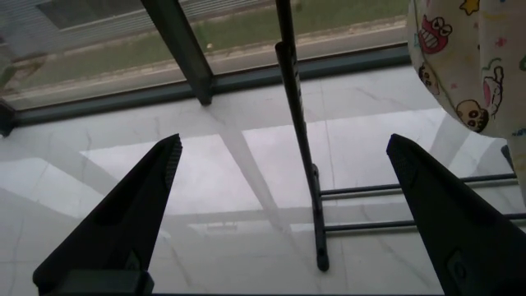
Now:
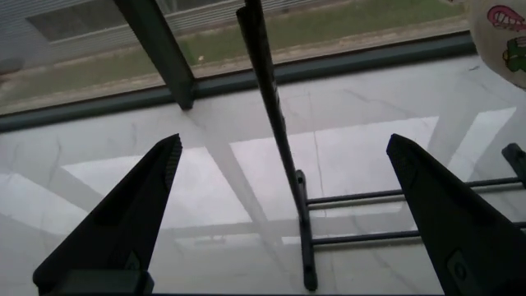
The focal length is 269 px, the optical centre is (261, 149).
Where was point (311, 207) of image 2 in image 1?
[324, 198]
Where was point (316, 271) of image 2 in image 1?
[327, 254]
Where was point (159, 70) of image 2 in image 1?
[181, 67]
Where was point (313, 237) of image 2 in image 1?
[325, 224]
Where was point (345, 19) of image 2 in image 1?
[358, 20]
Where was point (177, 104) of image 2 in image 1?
[196, 100]
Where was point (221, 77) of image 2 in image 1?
[238, 74]
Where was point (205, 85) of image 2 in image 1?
[223, 82]
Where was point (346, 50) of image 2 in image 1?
[358, 49]
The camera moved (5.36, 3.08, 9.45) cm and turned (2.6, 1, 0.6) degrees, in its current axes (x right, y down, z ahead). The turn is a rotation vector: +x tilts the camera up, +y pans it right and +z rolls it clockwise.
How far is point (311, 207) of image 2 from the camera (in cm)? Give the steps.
Match in image 1: (324, 198)
Lens distortion: small
Corrected for the turn = (324, 198) rotated by (-2.6, -1, -0.6) degrees = (320, 210)
Parallax in x = 320 - 311 = 9 px, too small to triangulate
Depth by eye ≈ 95.8 cm
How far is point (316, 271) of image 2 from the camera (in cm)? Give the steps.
Match in image 1: (327, 254)
Lens distortion: small
Corrected for the turn = (327, 254) rotated by (-2.6, -1, -0.6) degrees = (324, 267)
Parallax in x = 324 - 316 = 8 px, too small to triangulate
Depth by eye ≈ 81.8 cm
